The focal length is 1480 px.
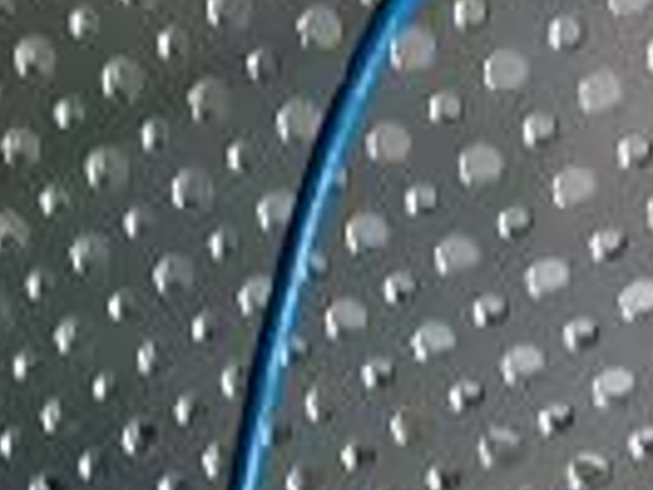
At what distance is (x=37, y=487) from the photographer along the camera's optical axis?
349 millimetres

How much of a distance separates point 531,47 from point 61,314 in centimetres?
11.9

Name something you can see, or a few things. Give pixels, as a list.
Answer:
- cable (304, 240)

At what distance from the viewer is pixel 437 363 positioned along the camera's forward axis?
1.080 feet

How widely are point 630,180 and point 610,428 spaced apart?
54mm

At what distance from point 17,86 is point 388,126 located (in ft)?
0.271

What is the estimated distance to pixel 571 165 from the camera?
1.044 ft

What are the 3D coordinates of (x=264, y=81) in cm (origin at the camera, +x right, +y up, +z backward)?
(-1.3, 3.5, -32.4)

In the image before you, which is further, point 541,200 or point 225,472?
point 225,472

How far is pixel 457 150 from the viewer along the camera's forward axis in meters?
0.321

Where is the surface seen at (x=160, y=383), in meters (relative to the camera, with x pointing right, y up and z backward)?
(-0.038, -0.032, -0.339)

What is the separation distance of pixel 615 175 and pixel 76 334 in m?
0.125

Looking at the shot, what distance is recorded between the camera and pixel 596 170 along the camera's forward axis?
31.7 cm

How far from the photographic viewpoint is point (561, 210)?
320mm

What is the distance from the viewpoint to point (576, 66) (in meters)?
0.315

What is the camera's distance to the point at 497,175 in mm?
321
